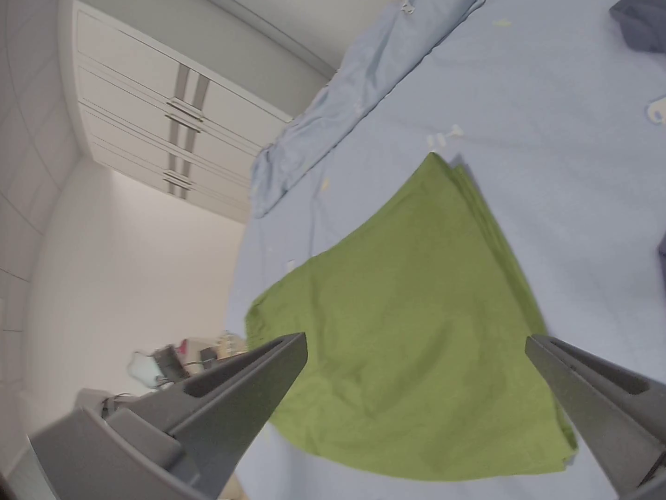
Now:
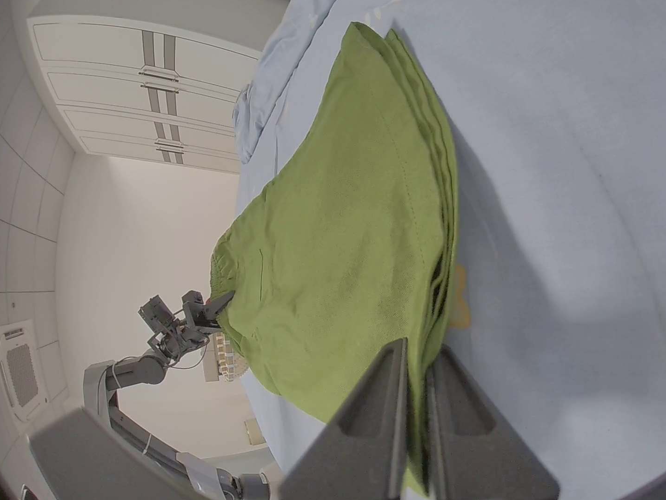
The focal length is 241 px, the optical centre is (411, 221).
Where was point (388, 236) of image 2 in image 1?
[469, 327]
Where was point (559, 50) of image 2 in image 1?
[585, 218]
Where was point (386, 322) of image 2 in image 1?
[468, 386]
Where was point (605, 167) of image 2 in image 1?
[606, 293]
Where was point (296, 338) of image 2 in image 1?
[356, 403]
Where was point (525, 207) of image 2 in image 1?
[562, 313]
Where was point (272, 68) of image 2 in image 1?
[308, 140]
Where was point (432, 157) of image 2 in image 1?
[502, 277]
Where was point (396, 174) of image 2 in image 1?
[475, 285]
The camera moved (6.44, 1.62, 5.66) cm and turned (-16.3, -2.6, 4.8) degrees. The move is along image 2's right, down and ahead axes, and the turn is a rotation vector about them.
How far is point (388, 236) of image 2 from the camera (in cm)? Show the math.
Same point in image 1: (469, 327)
Lens distortion: small
With the camera's turn undone = (469, 327) rotated by (16.3, 2.6, -4.8) degrees = (481, 248)
Disparity in x = 481 - 388 = 93 px
Pixels from centre = 481 - 411 = 70 px
Depth = (focal length * move right - pixels from centre * move ahead) / disparity = (241 * 6.44 - 70 * 5.66) / 93 = (1552.04 - 396.2) / 93 = 1155.84 / 93 = 12.4 cm
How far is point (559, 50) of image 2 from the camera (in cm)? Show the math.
Same point in image 1: (585, 218)
Lens distortion: too large to triangulate
Depth by eye ≈ 7.3 cm
